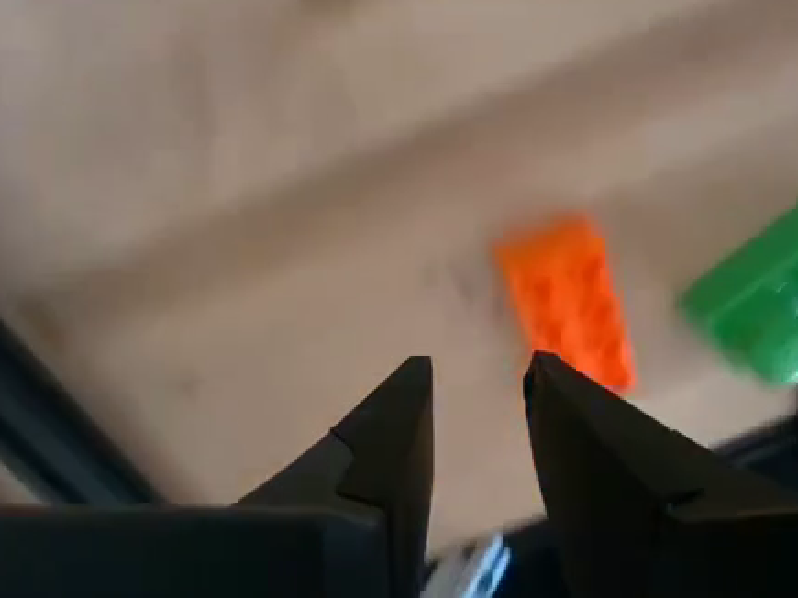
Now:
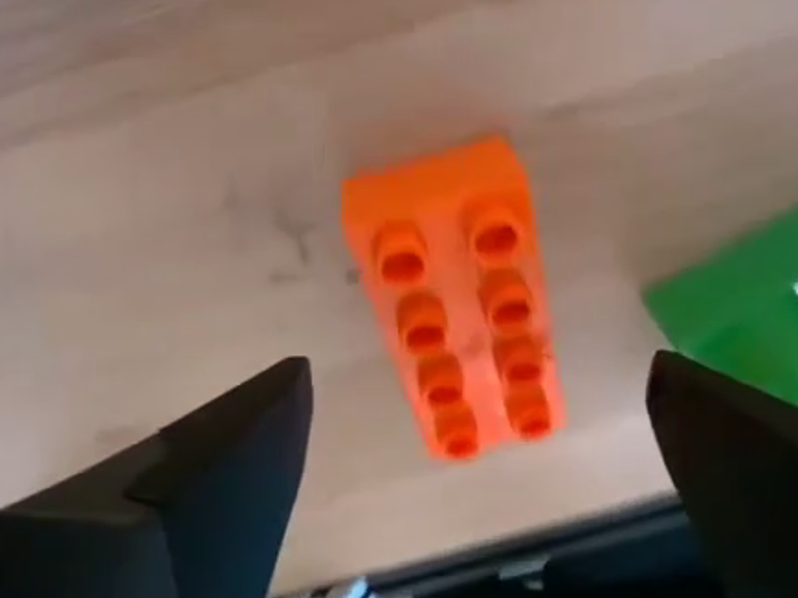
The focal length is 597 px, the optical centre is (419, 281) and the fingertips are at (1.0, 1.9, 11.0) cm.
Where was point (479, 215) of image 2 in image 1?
[574, 264]
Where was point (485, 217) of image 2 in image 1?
[577, 265]
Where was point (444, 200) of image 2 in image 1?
[553, 257]
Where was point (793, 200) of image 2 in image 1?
[760, 227]
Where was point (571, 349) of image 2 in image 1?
[636, 337]
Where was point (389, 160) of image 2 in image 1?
[512, 232]
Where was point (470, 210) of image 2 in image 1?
[568, 261]
